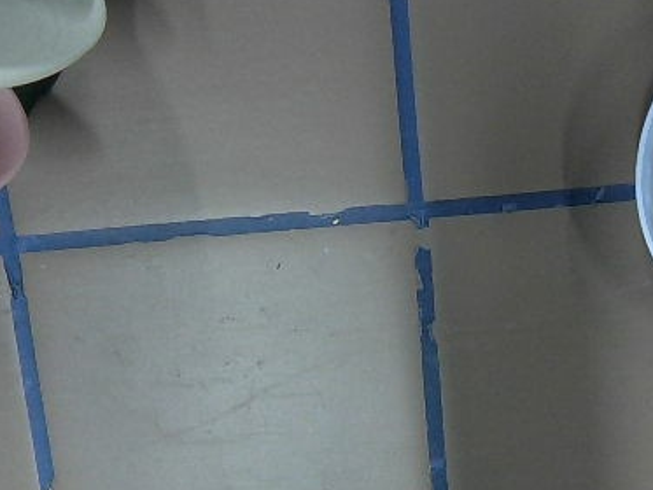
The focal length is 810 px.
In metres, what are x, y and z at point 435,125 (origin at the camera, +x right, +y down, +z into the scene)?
(0.062, -0.069, 0.467)

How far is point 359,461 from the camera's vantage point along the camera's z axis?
495 millimetres

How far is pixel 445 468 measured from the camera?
492mm

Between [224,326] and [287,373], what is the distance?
0.155 ft

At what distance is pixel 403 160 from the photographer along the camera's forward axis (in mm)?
470

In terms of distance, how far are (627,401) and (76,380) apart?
0.335 m

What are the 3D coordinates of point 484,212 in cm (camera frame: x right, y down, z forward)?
(9.2, -1.9, 47.1)

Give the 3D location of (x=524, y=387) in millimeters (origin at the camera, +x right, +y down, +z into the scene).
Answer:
(120, 86, 482)

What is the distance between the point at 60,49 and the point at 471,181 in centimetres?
22.8

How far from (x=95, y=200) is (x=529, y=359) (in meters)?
0.274

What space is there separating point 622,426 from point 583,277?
0.096 m

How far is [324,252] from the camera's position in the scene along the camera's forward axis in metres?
0.480

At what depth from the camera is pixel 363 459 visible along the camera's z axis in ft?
1.623

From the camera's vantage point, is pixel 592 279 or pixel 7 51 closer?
pixel 7 51

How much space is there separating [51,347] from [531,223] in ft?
0.971

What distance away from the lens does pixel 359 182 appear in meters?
0.474

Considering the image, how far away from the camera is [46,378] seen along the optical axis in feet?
1.646

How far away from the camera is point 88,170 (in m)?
0.484

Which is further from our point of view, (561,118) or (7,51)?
(561,118)

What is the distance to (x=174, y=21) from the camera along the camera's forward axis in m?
0.470
